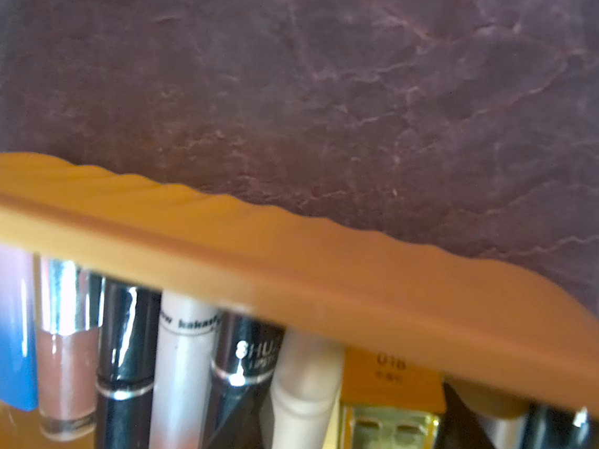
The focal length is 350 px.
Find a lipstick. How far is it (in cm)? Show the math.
Pixel: (130, 310)
Edges: (97, 378), (152, 382)
Size in pixels = √((152 - 97)² + (382 - 378)²) = 55 px
Physical size ≈ 1.8 cm
Distance = focal length × physical size / size in pixels = 350 × 1.8 / 55 = 11.5 cm
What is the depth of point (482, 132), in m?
0.099
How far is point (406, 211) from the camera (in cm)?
10.8
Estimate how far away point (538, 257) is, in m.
0.103
